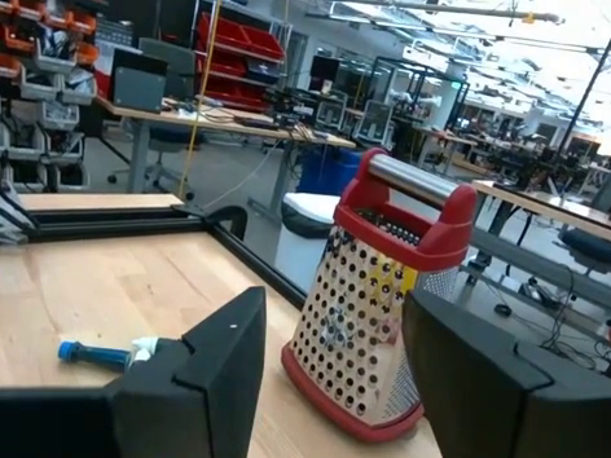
1. What's the range from the camera to the spot at (422, 338)?
approximately 0.09 m
2. What's the range from the camera to the spot at (541, 127)?
approximately 4.65 m
3. What's the range from the camera to the spot at (203, 119)?
approximately 2.26 m
4. What's the range from the camera to the spot at (408, 216)?
approximately 0.41 m
5. What's the range from the camera to the spot at (263, 168)?
approximately 4.15 m
6. What's the range from the camera to the spot at (464, 96)?
approximately 4.87 m
